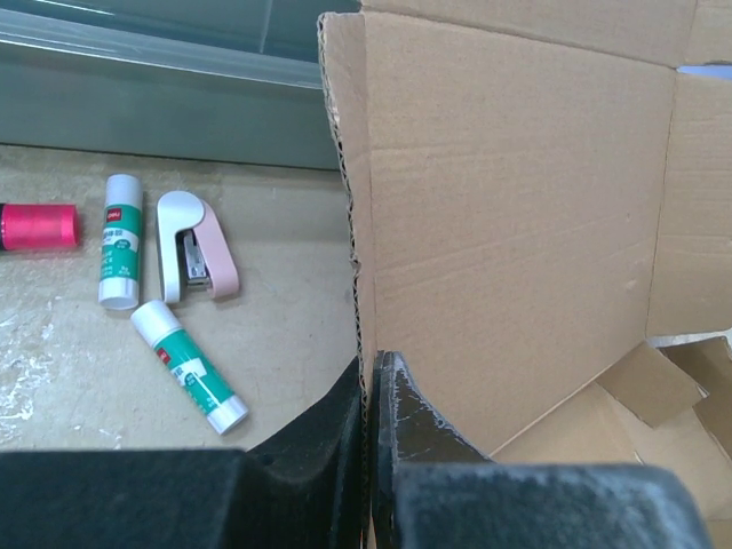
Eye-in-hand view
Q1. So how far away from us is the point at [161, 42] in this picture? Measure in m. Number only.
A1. 0.241

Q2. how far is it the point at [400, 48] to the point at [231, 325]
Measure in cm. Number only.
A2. 21.0

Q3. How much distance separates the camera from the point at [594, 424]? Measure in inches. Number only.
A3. 14.3

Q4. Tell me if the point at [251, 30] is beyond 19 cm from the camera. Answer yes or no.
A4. yes

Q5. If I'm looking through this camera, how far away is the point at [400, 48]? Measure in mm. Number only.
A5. 151

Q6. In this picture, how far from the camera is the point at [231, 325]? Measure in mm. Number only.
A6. 310

